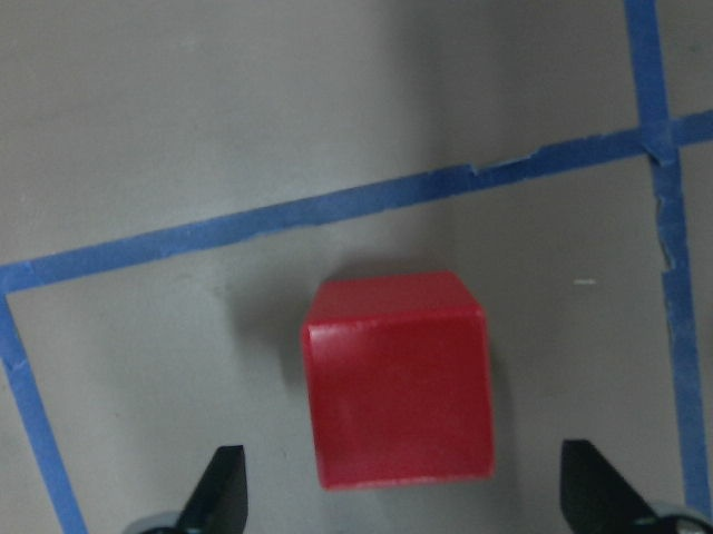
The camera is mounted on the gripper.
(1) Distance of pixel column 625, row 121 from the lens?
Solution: 17.0 centimetres
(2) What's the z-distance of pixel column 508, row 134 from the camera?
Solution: 17.1 centimetres
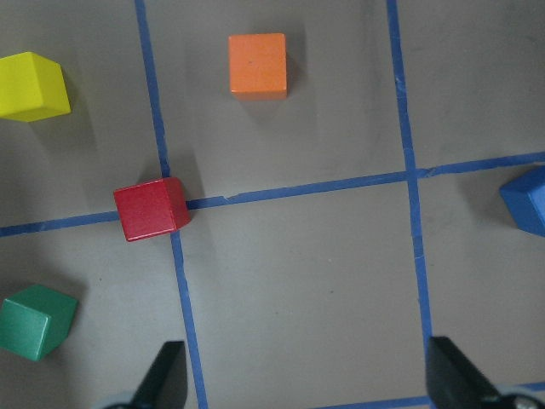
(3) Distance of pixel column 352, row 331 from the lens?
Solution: 41.5 centimetres
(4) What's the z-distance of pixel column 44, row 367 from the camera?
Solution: 42.8 centimetres
